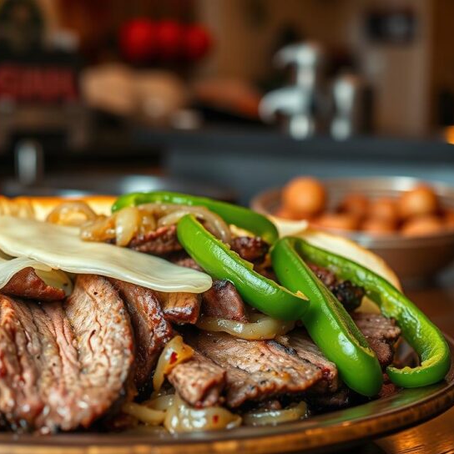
**From where this photo was taken, how far away is the cheesesteak sandwich located at 38,312?
A. 0.750 metres
B. 0.225 metres
C. 0.411 metres**
C

**Depth reading at the green pepper slice located at 212,205?
A. 0.733 metres
B. 0.447 metres**
B

